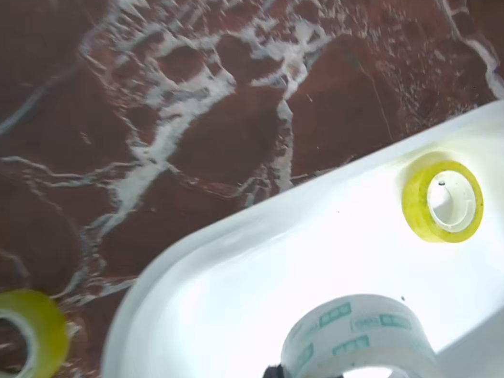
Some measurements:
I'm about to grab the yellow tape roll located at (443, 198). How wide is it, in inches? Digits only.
2.1
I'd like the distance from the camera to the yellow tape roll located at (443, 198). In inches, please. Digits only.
8.4
